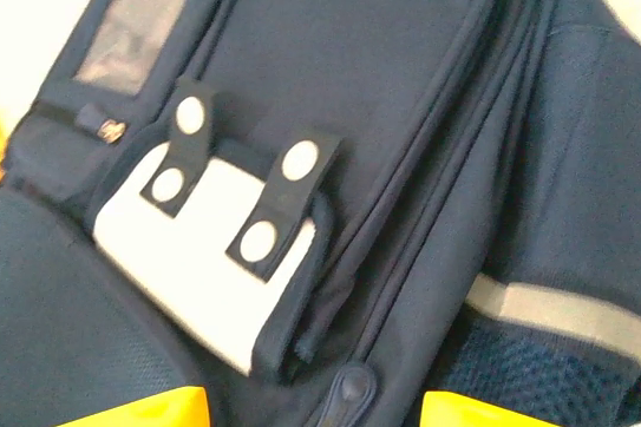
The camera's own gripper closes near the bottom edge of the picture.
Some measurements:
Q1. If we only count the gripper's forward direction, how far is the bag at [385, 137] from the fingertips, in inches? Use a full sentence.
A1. The along-axis distance from the fingertips to the bag at [385, 137] works out to 3.5 in.

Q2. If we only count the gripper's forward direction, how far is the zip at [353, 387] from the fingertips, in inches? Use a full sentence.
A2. The along-axis distance from the fingertips to the zip at [353, 387] works out to 1.6 in.

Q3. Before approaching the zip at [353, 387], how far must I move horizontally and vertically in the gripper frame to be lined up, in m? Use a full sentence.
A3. In the tool frame, pointing the fingers straight at the zip at [353, 387] calls for a shift of 0.011 m right and 0.030 m down.

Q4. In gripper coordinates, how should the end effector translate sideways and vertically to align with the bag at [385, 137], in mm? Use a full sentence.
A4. The in-plane displacement from the gripper axis to the bag at [385, 137] amounts to 23 mm right and 36 mm up.

